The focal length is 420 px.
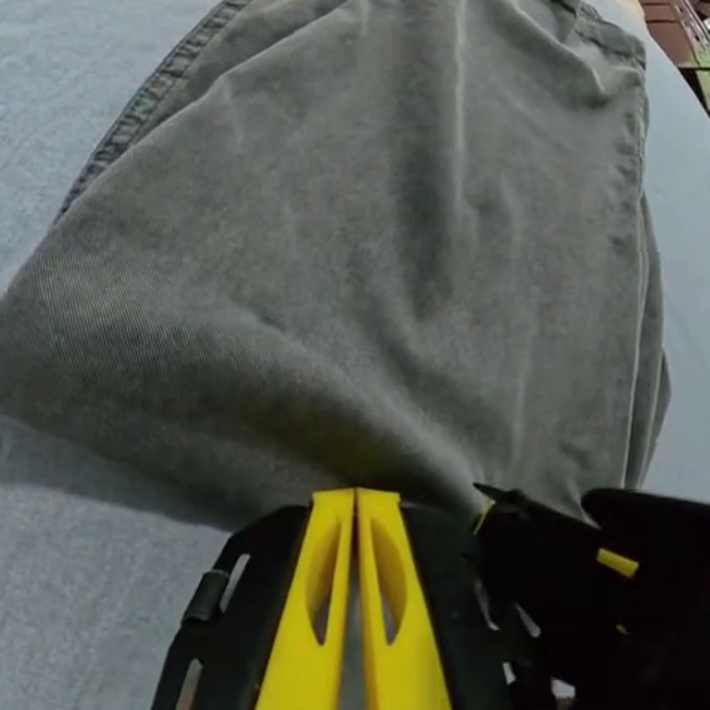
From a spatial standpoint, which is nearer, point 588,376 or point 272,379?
point 272,379

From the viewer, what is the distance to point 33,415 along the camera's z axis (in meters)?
0.144

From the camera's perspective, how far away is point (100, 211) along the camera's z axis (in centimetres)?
16.0

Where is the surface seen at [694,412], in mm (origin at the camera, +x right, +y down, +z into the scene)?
(452, 38, 461)

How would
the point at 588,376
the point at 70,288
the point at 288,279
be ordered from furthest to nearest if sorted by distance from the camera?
the point at 588,376, the point at 288,279, the point at 70,288

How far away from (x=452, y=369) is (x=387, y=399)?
0.055 m

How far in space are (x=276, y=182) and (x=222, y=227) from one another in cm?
4.6

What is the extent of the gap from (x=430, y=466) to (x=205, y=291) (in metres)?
0.154

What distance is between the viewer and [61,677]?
0.451 feet

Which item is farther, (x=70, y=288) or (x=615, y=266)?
(x=615, y=266)

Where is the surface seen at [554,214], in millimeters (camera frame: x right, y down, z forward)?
(162, -127, 336)

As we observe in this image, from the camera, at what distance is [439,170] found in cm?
28.5

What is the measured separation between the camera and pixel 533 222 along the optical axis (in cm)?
32.5

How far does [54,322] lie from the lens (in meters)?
0.142

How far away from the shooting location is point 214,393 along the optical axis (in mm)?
174

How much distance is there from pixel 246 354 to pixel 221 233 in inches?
2.60

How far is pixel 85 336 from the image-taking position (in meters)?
0.149

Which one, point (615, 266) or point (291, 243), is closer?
point (291, 243)

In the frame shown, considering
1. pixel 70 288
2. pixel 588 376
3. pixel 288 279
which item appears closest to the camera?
pixel 70 288

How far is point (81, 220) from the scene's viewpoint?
15.3 cm

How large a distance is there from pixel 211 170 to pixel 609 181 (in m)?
0.362

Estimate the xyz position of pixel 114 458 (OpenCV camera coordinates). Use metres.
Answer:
(-0.108, 0.040, 0.167)

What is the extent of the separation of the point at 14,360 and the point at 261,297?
0.383 feet
